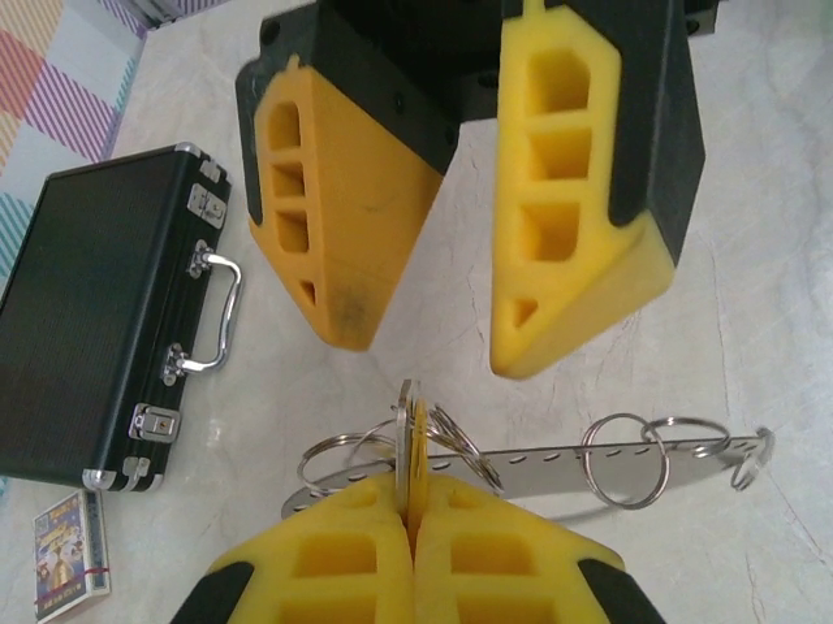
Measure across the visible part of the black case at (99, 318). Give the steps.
Real size ≈ 29.0 cm
Endpoints: (63, 482), (136, 155)
Size in pixels = sqrt((136 - 63)^2 + (482 - 155)^2) = 335 px
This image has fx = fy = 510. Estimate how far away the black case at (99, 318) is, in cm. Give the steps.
Distance from the camera = focal length * real size / size in pixels = 510 * 29.0 / 335 = 44.1 cm
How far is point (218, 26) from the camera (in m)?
0.615
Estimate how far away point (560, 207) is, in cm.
8.4
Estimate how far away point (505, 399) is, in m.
0.330
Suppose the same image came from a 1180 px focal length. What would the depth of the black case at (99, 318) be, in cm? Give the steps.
Distance from the camera = focal length * real size / size in pixels = 1180 * 29.0 / 335 = 102.1 cm
